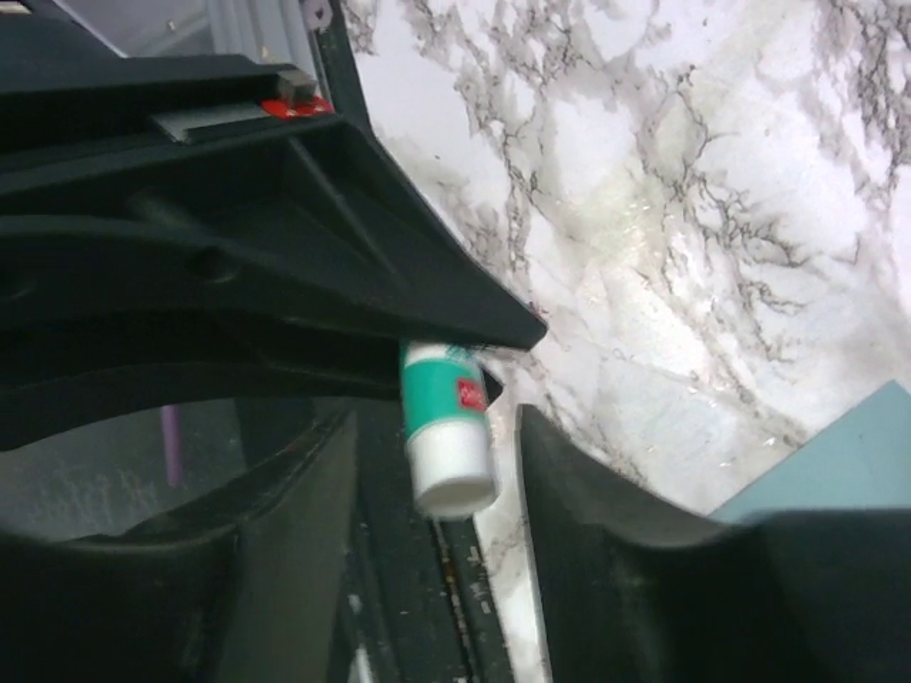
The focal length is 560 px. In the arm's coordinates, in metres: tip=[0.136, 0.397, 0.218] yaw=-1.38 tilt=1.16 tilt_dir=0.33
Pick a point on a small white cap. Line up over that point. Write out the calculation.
Small white cap: pixel (453, 473)
Spot straight below the gripper: (438, 418)
Error right in the picture ≈ 0.015 m
Error up in the picture ≈ -0.016 m
Picture right, in the arm's axes = (cos(yaw), sin(yaw)) = (cos(-1.38), sin(-1.38)) = (0.190, -0.982)
Picture up, in the arm's axes = (-sin(yaw), cos(yaw)) = (0.982, 0.190)
Move = error right * picture right + error up * picture up = 0.015 * (0.190, -0.982) + (-0.016) * (0.982, 0.190) = (-0.013, -0.018) m
New position = tip + move = (0.136, 0.397) + (-0.013, -0.018) = (0.123, 0.379) m
Length of the move = sqrt((-0.013)^2 + (-0.018)^2) = 0.022 m
Lined up to begin with (within 0.02 m)? 0.022 >= 0.02, so no
